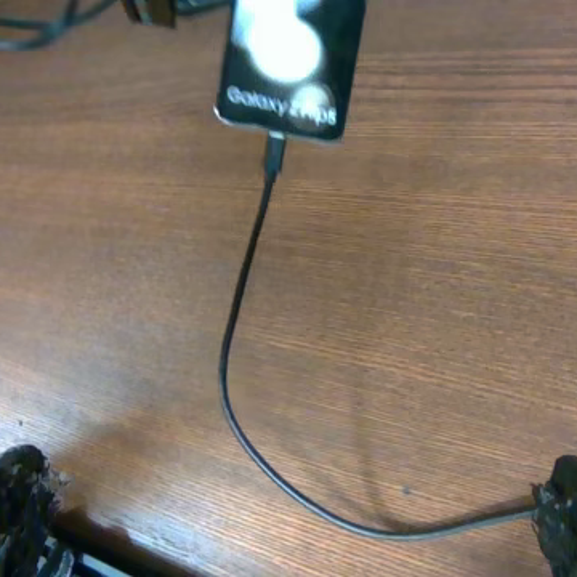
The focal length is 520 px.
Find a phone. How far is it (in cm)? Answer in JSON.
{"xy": [294, 37], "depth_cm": 26.8}
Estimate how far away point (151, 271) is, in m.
0.39
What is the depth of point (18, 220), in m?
0.47
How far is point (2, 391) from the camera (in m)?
0.42
